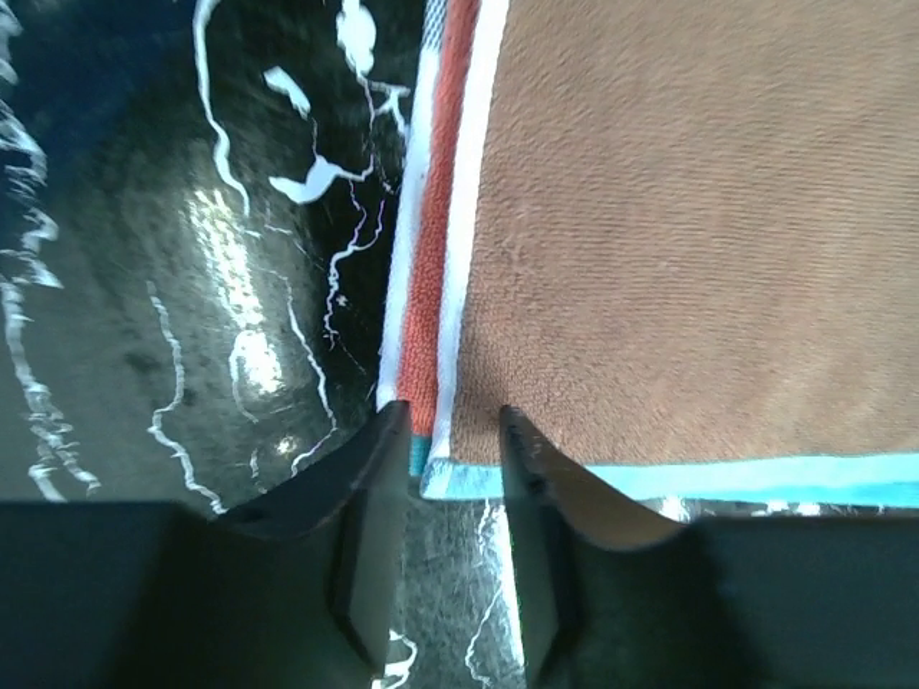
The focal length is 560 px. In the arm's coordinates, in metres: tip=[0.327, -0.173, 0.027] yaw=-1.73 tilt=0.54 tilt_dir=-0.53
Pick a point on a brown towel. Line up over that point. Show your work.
Brown towel: at (694, 293)
Going straight down, the gripper lands at: (448, 408)
Gap right in the picture ≈ 0.070 m
Gap up in the picture ≈ 0.031 m
Picture right, in the arm's axes = (cos(yaw), sin(yaw)) = (cos(-1.73), sin(-1.73)) = (-0.159, -0.987)
Picture up, in the arm's axes = (-sin(yaw), cos(yaw)) = (0.987, -0.159)
Move = gap right × picture right + gap up × picture up = 0.070 × (-0.159, -0.987) + 0.031 × (0.987, -0.159) = (0.019, -0.074) m
Goal = tip + move = (0.327, -0.173) + (0.019, -0.074) = (0.346, -0.247) m
Distance to move = √(0.019² + (-0.074)²) = 0.076 m
Lined up to begin with (within 0.02 m)? 0.076 ≥ 0.02, so no
